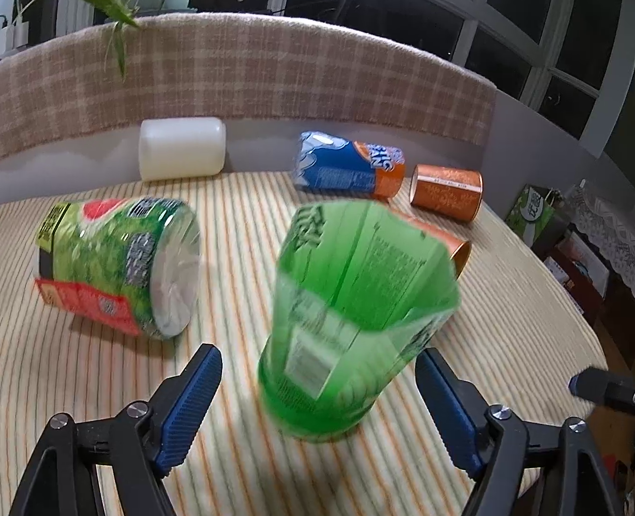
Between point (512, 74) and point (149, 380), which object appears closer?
point (149, 380)

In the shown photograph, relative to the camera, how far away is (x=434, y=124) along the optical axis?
429mm

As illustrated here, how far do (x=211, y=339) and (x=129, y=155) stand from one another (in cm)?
27.2

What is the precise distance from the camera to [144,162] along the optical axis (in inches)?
10.43

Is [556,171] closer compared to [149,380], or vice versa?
[149,380]

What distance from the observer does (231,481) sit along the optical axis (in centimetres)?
12.1

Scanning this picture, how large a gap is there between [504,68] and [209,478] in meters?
1.957

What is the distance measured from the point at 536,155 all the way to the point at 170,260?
81.2 centimetres

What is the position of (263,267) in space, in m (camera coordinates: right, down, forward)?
(-0.044, 0.008, 0.241)

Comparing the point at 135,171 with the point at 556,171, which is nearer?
the point at 135,171

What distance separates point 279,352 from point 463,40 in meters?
1.614

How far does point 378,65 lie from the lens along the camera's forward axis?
1.090 feet

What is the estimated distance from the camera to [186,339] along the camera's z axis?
0.585 ft

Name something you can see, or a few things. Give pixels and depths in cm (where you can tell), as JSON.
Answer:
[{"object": "green cup", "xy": [354, 324]}, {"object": "striped cloth", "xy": [266, 498], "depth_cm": 11.8}, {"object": "plaid cushion", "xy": [218, 77], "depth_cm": 28.2}]

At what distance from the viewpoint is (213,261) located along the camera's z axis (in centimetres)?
23.3

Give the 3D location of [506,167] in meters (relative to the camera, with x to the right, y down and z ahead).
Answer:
(0.439, -0.216, 0.571)

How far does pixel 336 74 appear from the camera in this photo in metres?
0.327

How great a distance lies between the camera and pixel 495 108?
440 mm
